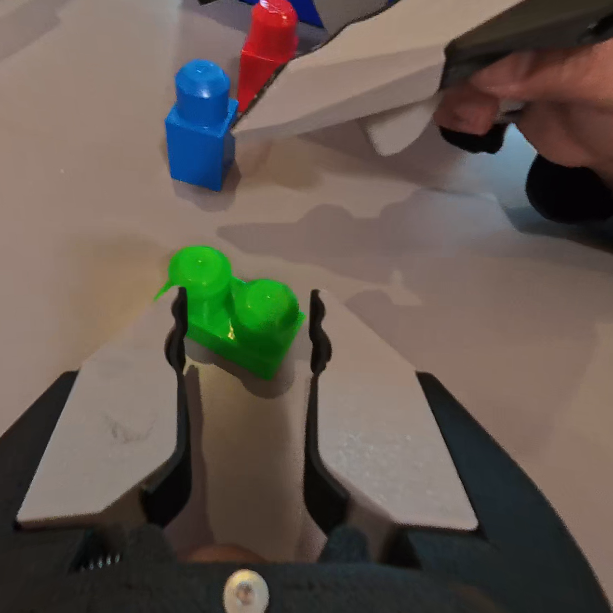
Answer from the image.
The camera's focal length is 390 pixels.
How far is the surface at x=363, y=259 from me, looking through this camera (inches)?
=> 9.0
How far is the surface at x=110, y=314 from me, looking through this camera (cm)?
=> 17.6
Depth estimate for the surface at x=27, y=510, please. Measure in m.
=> 0.055
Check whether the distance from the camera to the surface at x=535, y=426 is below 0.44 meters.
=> Yes.
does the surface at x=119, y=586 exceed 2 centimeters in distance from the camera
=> Yes.
